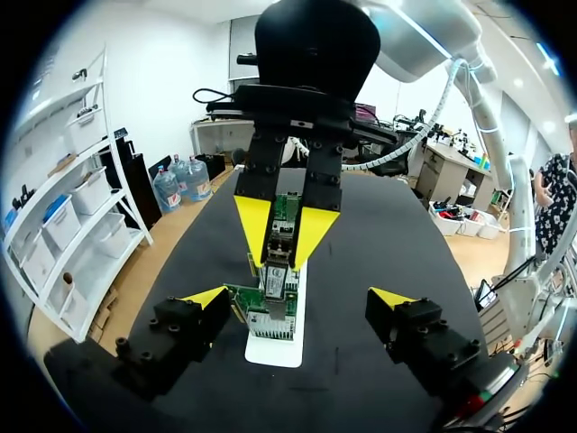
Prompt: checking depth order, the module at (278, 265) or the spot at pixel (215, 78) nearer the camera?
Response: The module at (278, 265).

